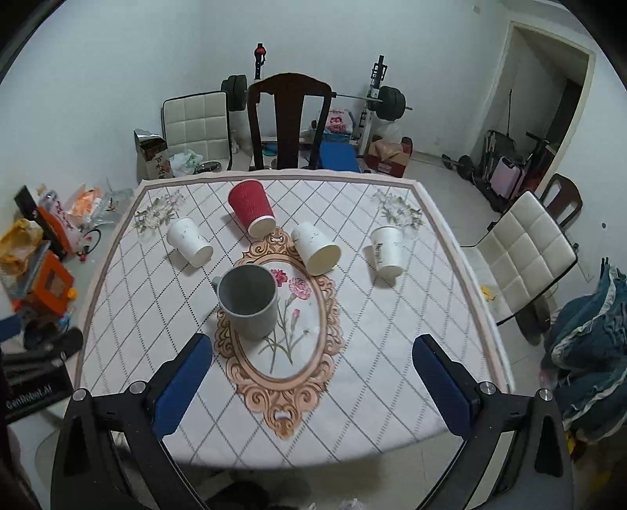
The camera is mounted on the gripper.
what's the real distance point x=418, y=108 to point x=317, y=366
Tell me briefly.

roughly 270.6 cm

the depth at point x=176, y=231? Answer in a sentence.

The depth is 41.7 cm.

If you stretched a string from point x=162, y=271 straight to point x=410, y=223, how long would it be? Tell me briefly.

~60.5 cm

Estimate how far point x=333, y=110 lies from point x=176, y=231 in the physical scene. Tell me briefly.

Close to 193.4 cm.

Which object has the greater depth, point x=410, y=223 or point x=162, y=271? Answer in a sentence.

Point x=410, y=223, it's more distant.

Are the camera and point x=317, y=366 separated by more than 70 cm? True or false?

False

Checking: how far is point x=292, y=206 from my camera right now? Answer in a sentence.

That's 57.9 cm.

Can you tell how far point x=333, y=110 is from the camera? Answer in a sentence.

It's about 178.4 cm away.

